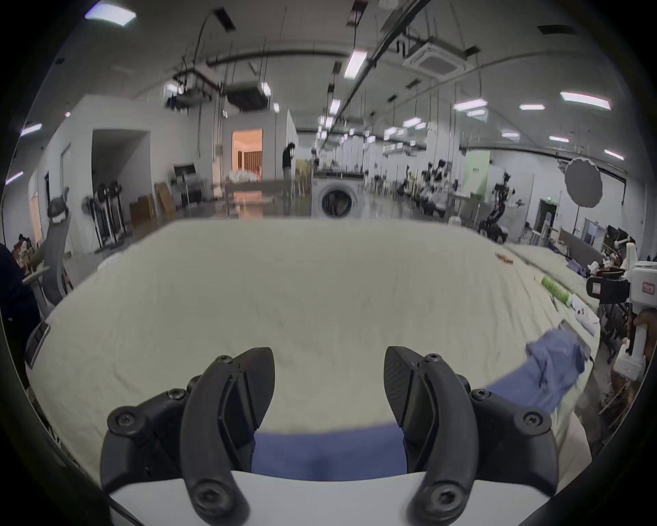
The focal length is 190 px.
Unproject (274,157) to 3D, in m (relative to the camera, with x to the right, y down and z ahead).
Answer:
(-1.920, -3.701, 5.985)

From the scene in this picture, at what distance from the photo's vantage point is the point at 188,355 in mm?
234

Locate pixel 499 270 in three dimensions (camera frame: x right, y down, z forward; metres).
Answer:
(0.689, 0.030, 0.585)

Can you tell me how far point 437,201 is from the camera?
4653 mm

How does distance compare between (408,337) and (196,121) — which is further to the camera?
(196,121)

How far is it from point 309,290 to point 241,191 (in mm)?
1970

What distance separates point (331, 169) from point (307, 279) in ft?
6.223

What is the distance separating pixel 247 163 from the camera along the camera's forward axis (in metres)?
6.025

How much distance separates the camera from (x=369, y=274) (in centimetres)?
51.9

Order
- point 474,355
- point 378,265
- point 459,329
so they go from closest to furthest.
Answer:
point 474,355 → point 459,329 → point 378,265

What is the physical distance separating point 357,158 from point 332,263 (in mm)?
8232

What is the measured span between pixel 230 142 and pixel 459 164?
8.518 metres

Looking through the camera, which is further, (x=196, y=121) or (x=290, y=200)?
(x=196, y=121)

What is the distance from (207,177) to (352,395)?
711.7 centimetres

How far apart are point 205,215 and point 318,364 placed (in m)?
4.494

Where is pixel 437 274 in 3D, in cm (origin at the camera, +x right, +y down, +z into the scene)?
(33.2, 3.3, 53.8)

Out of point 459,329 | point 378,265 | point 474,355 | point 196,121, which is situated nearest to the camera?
point 474,355

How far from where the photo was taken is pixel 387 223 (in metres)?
1.049

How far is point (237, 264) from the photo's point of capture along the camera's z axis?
0.520 m

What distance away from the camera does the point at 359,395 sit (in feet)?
0.732

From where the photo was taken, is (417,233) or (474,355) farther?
(417,233)

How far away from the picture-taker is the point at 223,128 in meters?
5.177

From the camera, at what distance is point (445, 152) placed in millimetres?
5567
